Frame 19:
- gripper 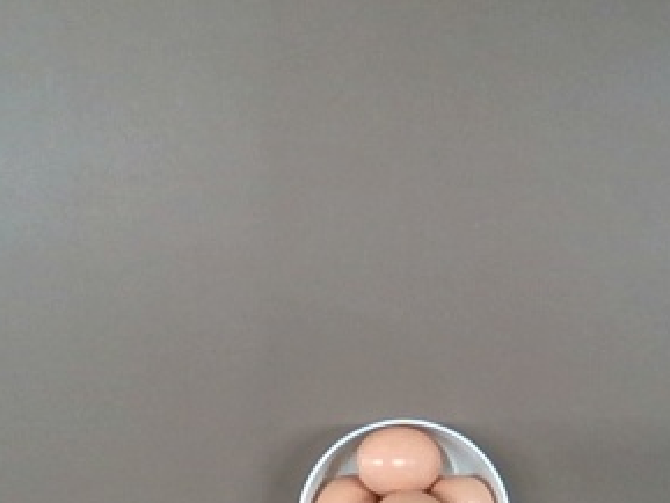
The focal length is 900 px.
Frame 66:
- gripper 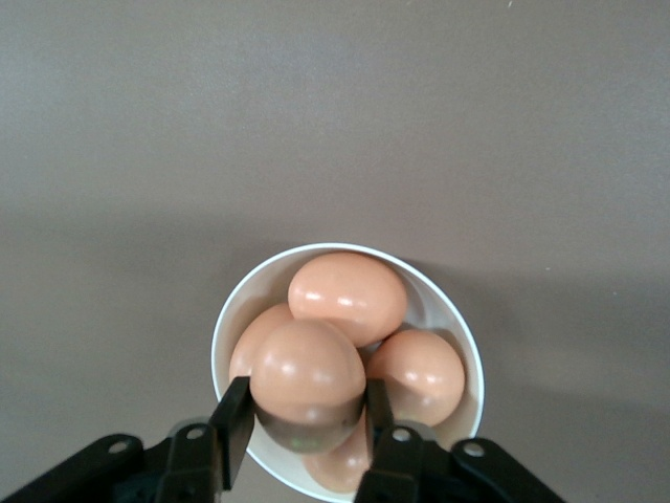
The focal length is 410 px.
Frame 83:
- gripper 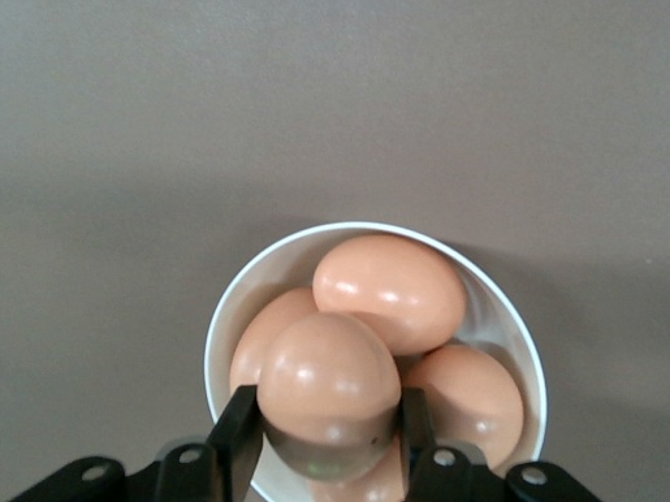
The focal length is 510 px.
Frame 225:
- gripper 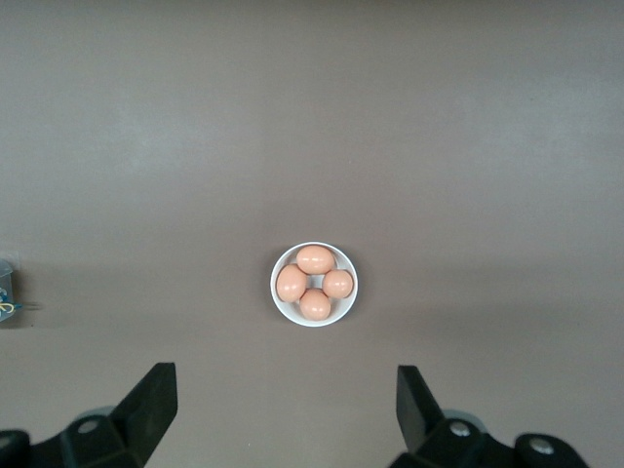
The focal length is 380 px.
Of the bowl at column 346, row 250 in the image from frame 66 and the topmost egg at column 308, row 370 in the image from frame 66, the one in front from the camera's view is the topmost egg.
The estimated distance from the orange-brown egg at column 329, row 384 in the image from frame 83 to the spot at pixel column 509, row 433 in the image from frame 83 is 6.4 cm.
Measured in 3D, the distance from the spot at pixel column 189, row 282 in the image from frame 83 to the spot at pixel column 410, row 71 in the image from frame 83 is 13.7 cm.
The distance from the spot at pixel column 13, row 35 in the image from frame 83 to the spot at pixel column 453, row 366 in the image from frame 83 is 24.9 cm.
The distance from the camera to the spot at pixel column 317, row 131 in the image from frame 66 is 20.7 cm.
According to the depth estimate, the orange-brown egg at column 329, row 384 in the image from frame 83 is 13.9 cm from the camera.
